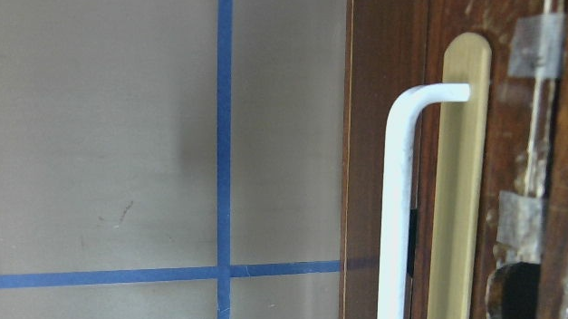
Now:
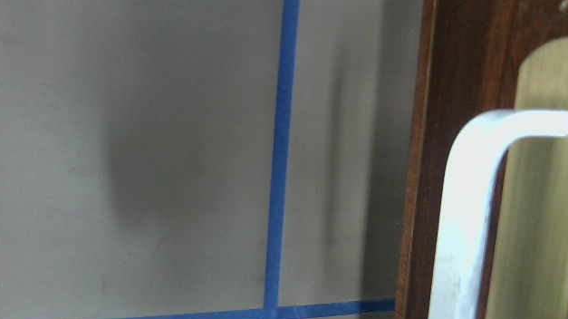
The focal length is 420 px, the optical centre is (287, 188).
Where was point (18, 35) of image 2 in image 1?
[6, 49]
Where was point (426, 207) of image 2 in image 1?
[352, 178]
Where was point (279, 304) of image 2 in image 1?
[231, 262]
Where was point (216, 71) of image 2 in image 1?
[164, 68]
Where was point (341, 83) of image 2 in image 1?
[275, 74]
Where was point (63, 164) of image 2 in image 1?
[46, 147]
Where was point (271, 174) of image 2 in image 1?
[217, 152]
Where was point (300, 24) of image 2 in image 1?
[234, 25]
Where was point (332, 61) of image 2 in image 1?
[264, 55]
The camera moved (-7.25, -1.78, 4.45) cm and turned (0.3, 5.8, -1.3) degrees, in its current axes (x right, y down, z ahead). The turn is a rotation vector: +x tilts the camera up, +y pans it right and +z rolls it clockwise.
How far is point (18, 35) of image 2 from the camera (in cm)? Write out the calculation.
Match in image 1: (6, 49)
Lens distortion: small
Without the rotation = (6, 49) rotated by (-0.3, -5.8, 1.3) degrees = (-56, 33)
Shift in x = -56 - 18 = -74 px
Pixels from centre = -56 - 287 = -343 px
Depth = (focal length * move right - pixels from centre * move ahead) / shift = (420 * (-7.25) - (-343) * 4.45) / (-74) = (-3045 - (-1526.35)) / (-74) = -1518.65 / (-74) = 20.5 cm
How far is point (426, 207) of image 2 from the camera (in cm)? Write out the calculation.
Match in image 1: (352, 178)
Lens distortion: small
Without the rotation = (352, 178) rotated by (-0.3, -5.8, 1.3) degrees = (309, 181)
Shift in x = 309 - 426 = -117 px
Pixels from centre = 309 - 287 = 22 px
Depth = (focal length * move right - pixels from centre * move ahead) / shift = (420 * (-7.25) - 22 * 4.45) / (-117) = (-3045 - 97.9) / (-117) = -3142.9 / (-117) = 26.9 cm
